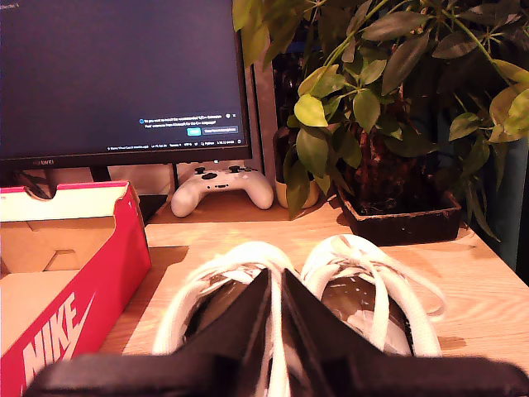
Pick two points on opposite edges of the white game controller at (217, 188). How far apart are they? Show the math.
True size ≈ 14.5 cm
Opposite edges: (175, 193), (268, 184)
Apparent size = √((268 − 175)² + (193 − 184)²) = 93 px
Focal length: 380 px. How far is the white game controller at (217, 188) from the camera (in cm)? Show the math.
Depth = focal length × true size ÷ apparent size = 380 × 14.5 ÷ 93 = 59.2 cm
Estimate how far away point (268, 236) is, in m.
0.499
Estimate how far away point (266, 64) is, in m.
0.480
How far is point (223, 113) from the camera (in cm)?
43.8
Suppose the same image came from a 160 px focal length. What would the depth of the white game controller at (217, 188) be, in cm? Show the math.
Depth = focal length × true size ÷ apparent size = 160 × 14.5 ÷ 93 = 24.9 cm
